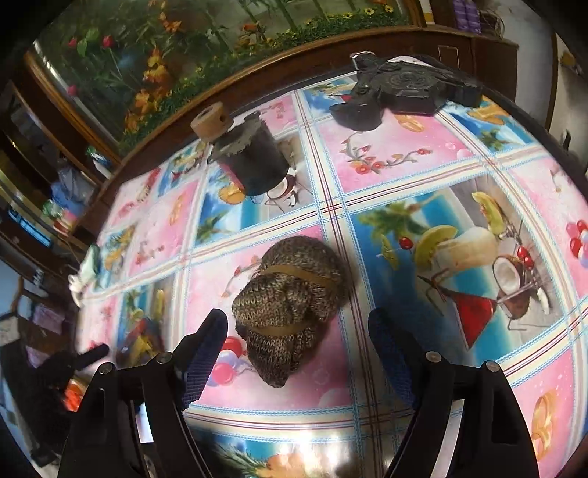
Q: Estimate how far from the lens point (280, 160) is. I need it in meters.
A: I'd estimate 0.197 meters.
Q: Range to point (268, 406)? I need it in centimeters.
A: Depth: 11.4 centimeters.
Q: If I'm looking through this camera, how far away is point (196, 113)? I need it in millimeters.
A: I'd say 831 millimeters.
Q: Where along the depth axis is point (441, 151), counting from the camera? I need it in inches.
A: About 6.0 inches.
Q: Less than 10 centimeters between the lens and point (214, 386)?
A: No
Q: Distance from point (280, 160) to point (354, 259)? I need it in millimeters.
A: The distance is about 117 millimeters.
